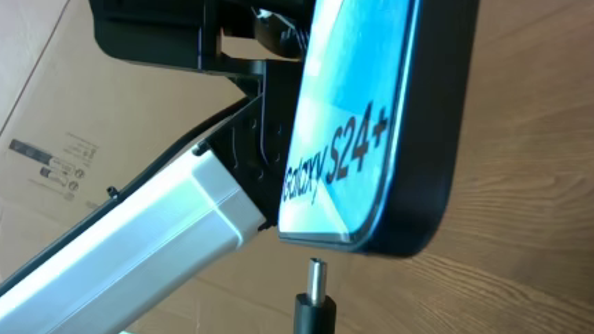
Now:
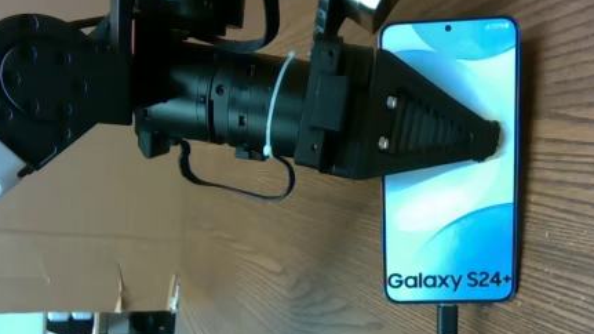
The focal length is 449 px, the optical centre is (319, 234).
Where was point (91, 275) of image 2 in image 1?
[233, 333]
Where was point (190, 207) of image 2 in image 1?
[340, 301]
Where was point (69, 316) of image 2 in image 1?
out of view
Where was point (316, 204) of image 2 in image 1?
out of view
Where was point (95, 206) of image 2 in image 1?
[260, 273]
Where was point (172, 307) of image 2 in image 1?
out of view
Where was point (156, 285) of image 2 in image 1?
out of view
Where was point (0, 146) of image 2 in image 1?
moved
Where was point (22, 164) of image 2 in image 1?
moved
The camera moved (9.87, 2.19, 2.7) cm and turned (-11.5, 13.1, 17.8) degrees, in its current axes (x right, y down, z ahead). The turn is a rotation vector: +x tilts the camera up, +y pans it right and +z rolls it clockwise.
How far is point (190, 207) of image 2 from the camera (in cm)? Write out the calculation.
Match in image 1: (340, 301)
Lens distortion: small
With the camera's turn undone = (340, 301) rotated by (11.5, -13.1, -17.8) degrees = (244, 218)
Parallax in x = 244 - 190 = 54 px
Pixels from centre = 244 - 319 = -75 px
Depth = (focal length × move right - pixels from centre × move ahead) / parallax = (449 × 9.87 - (-75) × 2.7) / 54 = (4431.63 - (-202.5)) / 54 = 4634.13 / 54 = 85.8 cm
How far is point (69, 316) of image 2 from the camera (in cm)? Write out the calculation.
Match in image 1: out of view, so can't triangulate
Depth ≈ 122.5 cm
